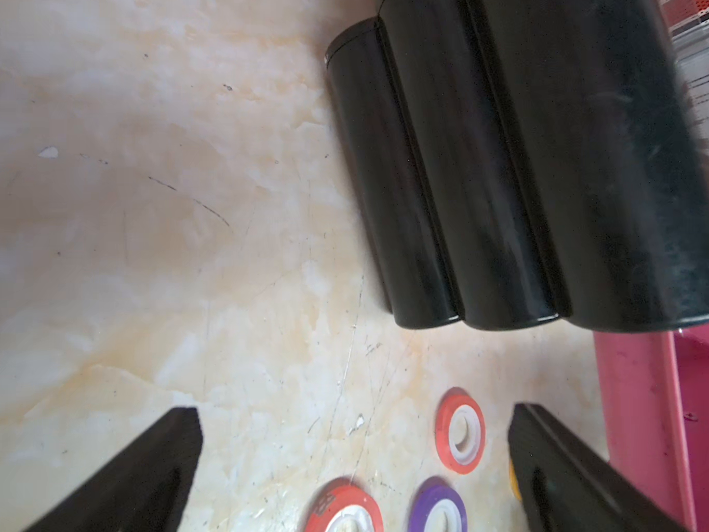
Measured at the fingertips, my distance to the purple tape is 21.5 cm.
